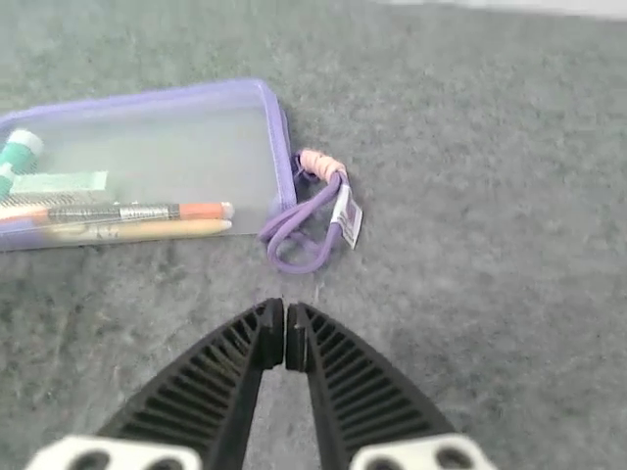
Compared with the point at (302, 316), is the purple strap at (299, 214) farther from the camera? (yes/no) Yes.
